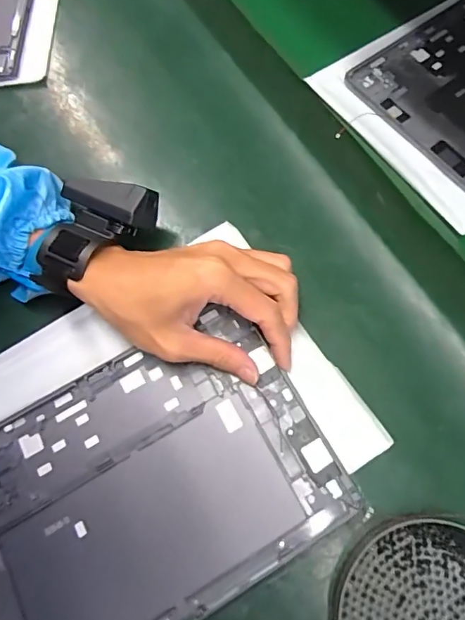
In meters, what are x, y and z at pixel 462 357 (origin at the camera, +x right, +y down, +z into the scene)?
(0.162, 0.031, 0.332)

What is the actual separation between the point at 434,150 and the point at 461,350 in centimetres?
16.9

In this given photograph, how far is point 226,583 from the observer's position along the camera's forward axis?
11.95 inches

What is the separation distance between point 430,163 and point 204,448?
28.6 cm

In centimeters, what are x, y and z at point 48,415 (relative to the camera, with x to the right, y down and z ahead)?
(-12.8, 7.1, 34.2)

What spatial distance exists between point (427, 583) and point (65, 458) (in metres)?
0.239

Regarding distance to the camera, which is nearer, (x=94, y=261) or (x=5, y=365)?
(x=94, y=261)

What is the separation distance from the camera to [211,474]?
1.067 feet

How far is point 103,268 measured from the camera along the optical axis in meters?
0.317

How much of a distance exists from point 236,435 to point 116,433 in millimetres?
82

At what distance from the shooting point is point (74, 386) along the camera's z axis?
0.344 metres

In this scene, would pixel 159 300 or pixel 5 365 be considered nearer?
pixel 159 300

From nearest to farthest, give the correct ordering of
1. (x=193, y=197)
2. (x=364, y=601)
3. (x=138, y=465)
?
1. (x=364, y=601)
2. (x=138, y=465)
3. (x=193, y=197)

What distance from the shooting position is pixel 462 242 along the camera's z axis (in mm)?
354

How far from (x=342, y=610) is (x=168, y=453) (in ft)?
0.453

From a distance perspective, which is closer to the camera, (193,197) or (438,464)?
(438,464)

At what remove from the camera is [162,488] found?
12.80 inches

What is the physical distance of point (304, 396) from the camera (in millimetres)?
332

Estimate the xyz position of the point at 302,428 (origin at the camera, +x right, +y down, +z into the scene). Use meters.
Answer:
(0.047, 0.077, 0.325)

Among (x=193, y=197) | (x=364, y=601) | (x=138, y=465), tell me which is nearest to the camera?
(x=364, y=601)

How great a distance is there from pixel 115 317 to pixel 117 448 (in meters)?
0.090

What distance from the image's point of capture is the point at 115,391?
34.4cm

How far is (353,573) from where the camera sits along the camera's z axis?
11.77 inches
